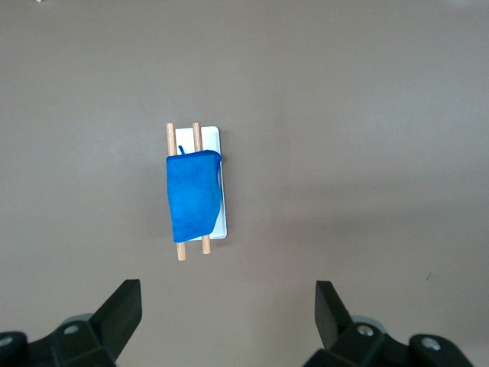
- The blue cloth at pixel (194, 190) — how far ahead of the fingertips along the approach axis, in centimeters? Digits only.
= 36.6
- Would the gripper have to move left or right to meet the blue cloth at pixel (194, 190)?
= left
